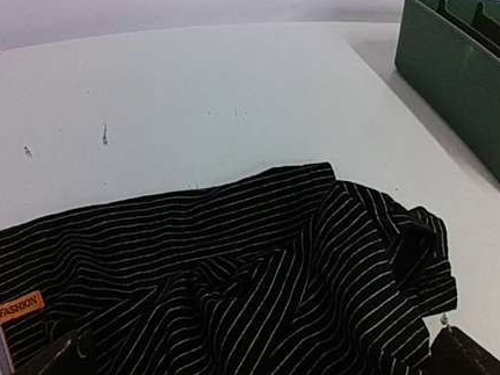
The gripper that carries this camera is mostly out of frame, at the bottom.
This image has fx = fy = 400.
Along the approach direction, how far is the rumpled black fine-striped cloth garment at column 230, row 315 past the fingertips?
about 5.3 cm
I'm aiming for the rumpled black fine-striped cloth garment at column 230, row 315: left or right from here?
left
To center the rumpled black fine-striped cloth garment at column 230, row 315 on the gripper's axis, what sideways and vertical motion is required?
1.4 cm left, then 4.2 cm down
